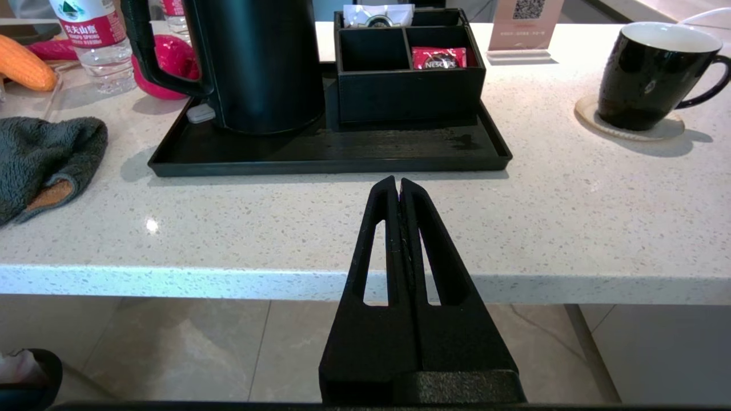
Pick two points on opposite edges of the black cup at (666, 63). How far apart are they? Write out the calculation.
True span ≈ 10.6 cm
Endpoints: (662, 118), (670, 24)
Span in pixels = √((670 - 662)² + (118 - 24)²) = 94 px
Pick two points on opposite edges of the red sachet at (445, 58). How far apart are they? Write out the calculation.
True span ≈ 6.5 cm
Endpoints: (412, 58), (466, 58)
Span in pixels = 466 - 412 = 54 px
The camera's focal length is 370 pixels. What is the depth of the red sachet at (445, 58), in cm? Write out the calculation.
Depth = focal length · true span / span in pixels = 370 · 6.5 / 54 = 44.5 cm
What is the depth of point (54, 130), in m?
0.369
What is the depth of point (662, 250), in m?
0.301
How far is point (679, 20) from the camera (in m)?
0.709
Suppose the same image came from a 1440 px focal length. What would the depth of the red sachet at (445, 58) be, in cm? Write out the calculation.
Depth = focal length · true span / span in pixels = 1440 · 6.5 / 54 = 173.3 cm
